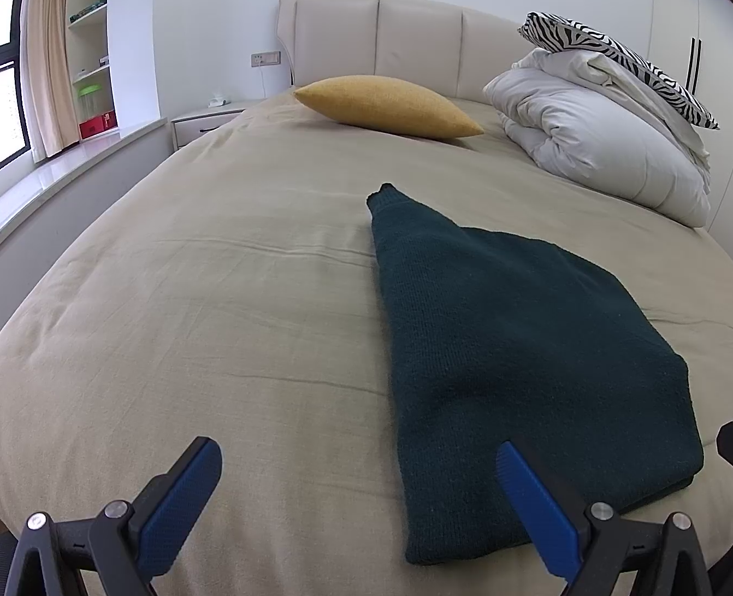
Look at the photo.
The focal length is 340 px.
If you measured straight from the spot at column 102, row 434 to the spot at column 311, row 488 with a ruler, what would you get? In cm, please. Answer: About 13.5 centimetres
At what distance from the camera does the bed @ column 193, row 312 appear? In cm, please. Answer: About 22.8 centimetres
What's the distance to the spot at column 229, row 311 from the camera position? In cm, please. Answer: About 23.1 centimetres
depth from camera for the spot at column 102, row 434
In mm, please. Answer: About 144 millimetres
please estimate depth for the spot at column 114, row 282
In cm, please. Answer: About 25.2 centimetres
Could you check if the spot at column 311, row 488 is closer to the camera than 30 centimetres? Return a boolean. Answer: True
